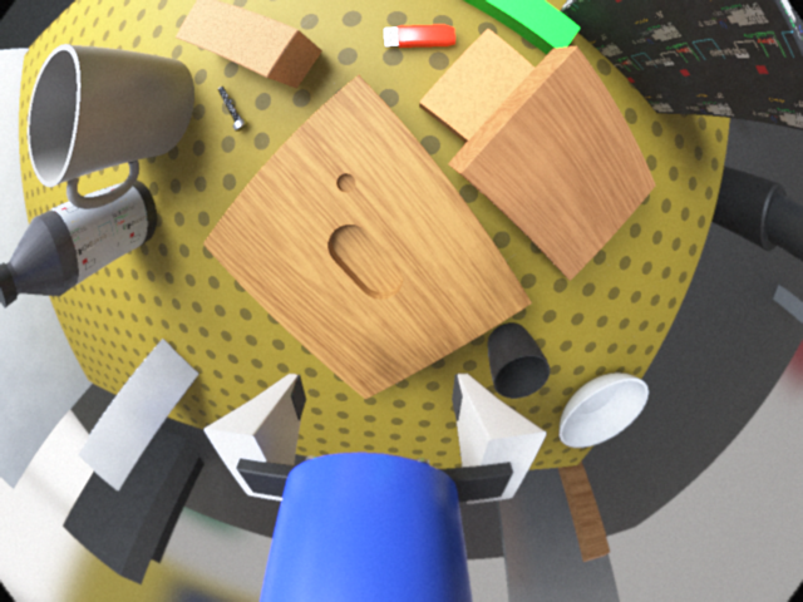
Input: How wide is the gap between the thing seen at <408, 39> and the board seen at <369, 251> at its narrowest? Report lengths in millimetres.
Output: roughly 29 millimetres
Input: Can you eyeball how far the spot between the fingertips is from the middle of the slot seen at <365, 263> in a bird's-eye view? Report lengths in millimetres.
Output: roughly 33 millimetres
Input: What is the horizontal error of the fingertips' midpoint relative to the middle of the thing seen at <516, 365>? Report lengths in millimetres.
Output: roughly 118 millimetres
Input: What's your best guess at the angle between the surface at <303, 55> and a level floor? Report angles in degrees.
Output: roughly 90 deg
